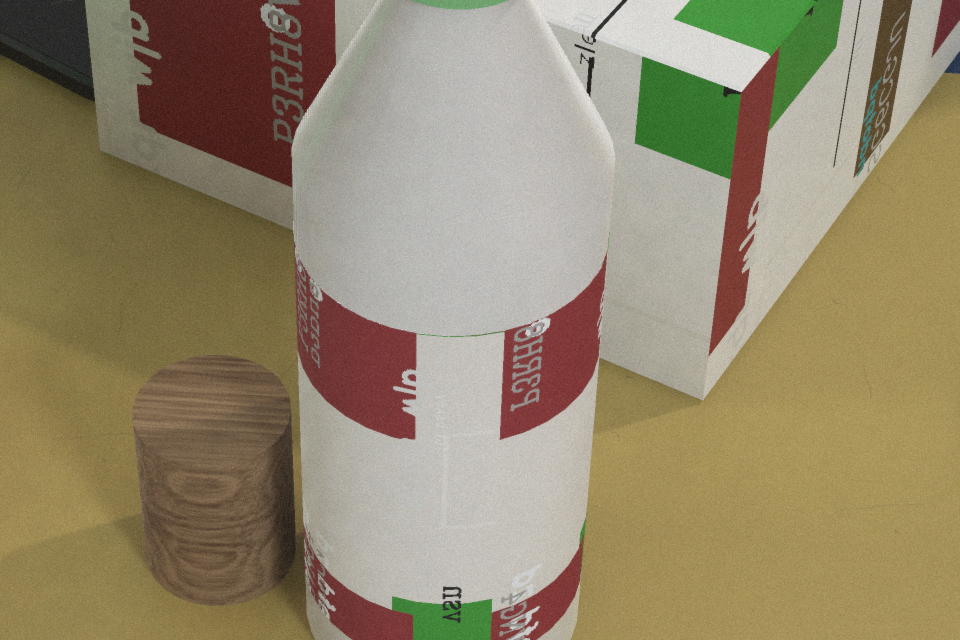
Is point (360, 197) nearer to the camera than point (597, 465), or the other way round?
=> point (360, 197)
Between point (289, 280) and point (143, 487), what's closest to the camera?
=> point (143, 487)
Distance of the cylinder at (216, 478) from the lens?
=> around 0.546 m
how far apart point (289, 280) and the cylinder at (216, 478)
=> around 0.120 m
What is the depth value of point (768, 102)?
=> around 0.581 m
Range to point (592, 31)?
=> around 0.573 m
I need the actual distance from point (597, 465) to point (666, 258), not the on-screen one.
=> around 0.054 m
